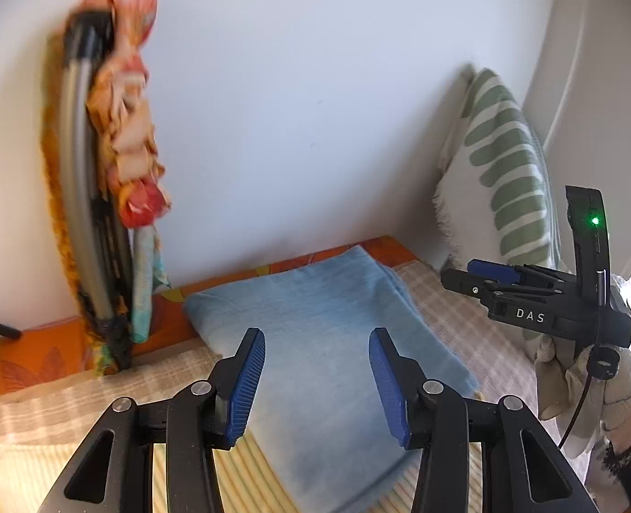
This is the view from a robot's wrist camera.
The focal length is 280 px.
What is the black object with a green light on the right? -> It is a hand-held gripper device marked "DAS".
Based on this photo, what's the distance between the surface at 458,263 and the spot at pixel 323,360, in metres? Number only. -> 0.356
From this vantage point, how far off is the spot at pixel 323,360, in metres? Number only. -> 0.233
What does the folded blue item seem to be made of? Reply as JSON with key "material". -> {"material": "fabric"}
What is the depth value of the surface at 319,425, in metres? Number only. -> 0.185
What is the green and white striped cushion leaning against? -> The wall
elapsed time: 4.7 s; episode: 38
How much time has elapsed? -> 4.7 s
